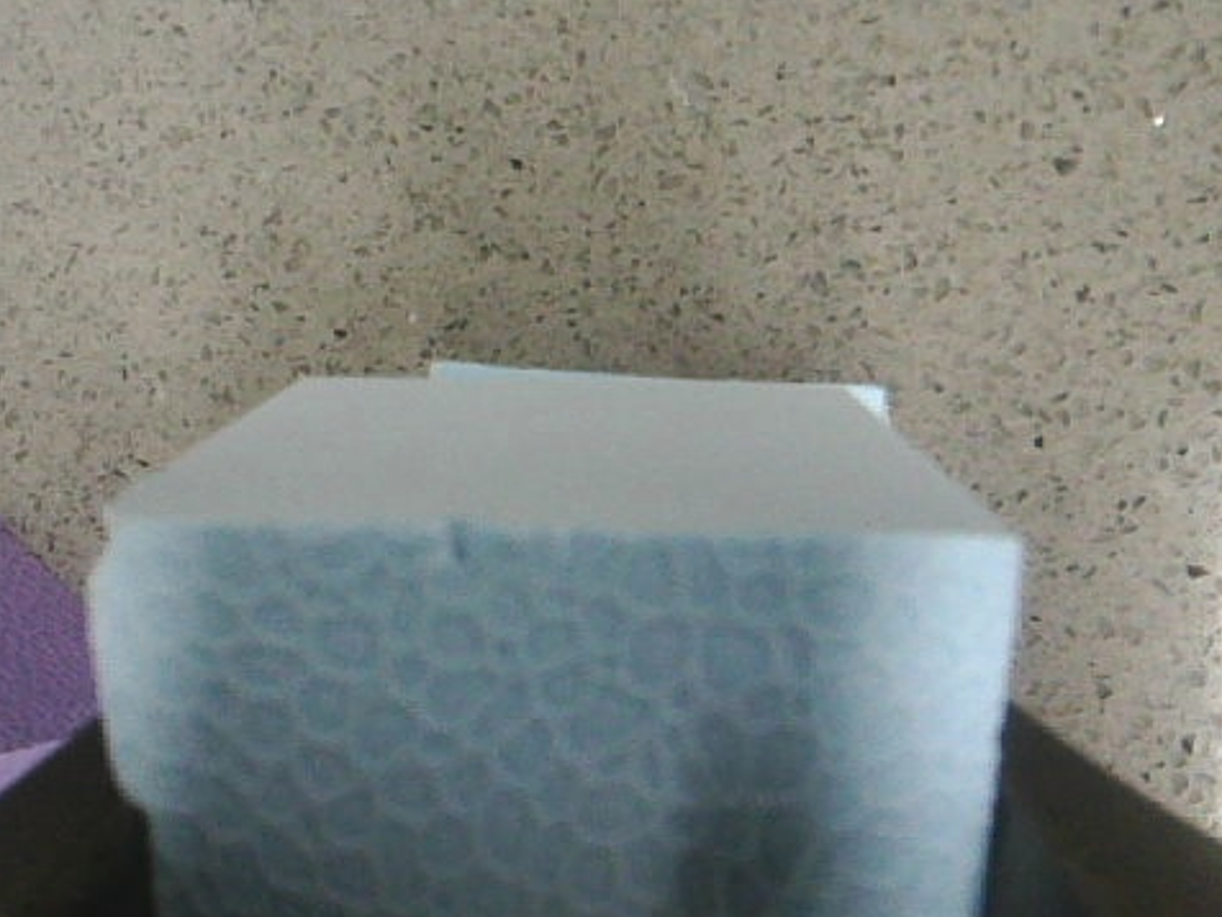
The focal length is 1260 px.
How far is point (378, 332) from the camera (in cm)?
23.7
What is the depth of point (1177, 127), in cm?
20.3
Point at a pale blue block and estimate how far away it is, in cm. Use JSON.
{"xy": [553, 717], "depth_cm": 7.9}
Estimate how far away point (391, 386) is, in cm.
12.2
